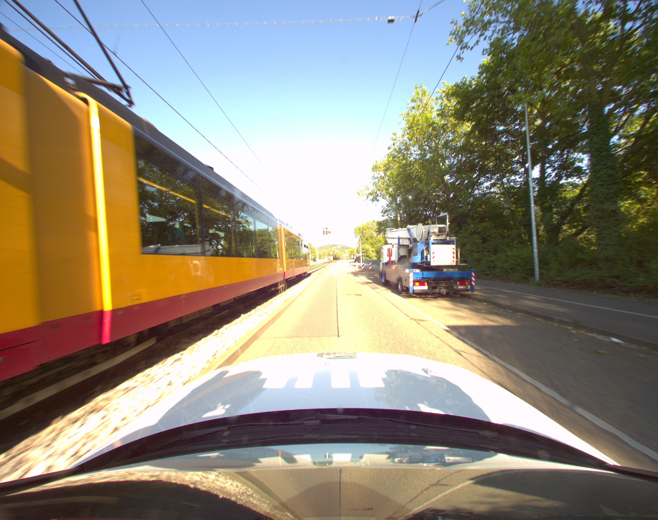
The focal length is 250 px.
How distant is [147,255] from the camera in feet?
11.4

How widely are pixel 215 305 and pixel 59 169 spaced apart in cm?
397

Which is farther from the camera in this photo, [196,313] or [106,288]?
[196,313]

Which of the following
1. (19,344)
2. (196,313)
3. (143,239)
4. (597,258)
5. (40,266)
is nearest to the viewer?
(19,344)

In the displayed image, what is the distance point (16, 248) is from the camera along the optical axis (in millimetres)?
2056

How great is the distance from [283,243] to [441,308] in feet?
26.6

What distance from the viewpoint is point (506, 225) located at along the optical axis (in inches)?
698

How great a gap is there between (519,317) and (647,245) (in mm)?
5799

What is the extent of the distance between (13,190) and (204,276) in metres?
2.98

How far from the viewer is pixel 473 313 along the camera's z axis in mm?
6854

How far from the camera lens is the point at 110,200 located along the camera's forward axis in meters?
2.98

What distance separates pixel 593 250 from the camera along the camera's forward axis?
907cm

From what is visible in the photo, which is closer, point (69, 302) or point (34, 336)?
point (34, 336)

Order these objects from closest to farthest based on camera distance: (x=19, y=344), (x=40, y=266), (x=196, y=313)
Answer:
(x=19, y=344), (x=40, y=266), (x=196, y=313)

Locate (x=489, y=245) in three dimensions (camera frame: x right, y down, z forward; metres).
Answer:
(10.16, -0.81, 16.07)

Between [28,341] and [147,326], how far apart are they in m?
1.33

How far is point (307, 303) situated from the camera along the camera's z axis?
866 cm

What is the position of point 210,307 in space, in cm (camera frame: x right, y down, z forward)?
(-277, 109, 555)

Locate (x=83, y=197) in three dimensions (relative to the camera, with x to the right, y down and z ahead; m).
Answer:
(-2.72, -0.65, 2.68)

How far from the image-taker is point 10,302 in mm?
1992

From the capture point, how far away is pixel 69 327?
8.09 feet

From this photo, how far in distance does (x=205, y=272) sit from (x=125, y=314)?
194 centimetres

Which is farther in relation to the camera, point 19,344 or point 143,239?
point 143,239
